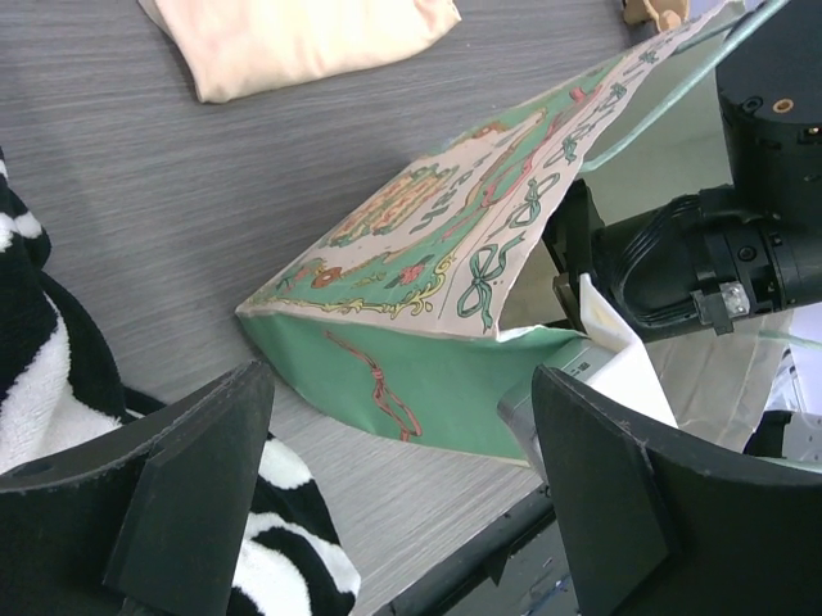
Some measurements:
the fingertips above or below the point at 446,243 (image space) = Below.
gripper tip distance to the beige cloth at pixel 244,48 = 31 cm.
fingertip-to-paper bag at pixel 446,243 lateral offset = 2 cm to the right.
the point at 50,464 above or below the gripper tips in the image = Below.
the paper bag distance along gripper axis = 7 cm.
